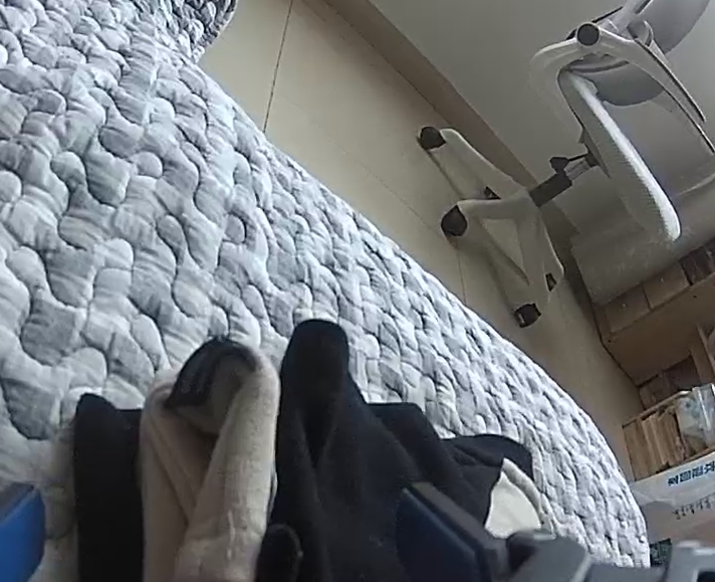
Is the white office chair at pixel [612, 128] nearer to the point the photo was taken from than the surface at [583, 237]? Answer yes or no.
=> yes
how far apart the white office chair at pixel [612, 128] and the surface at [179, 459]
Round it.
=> roughly 173 cm
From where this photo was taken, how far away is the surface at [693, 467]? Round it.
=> roughly 185 cm
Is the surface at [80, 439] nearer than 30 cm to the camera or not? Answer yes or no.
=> yes
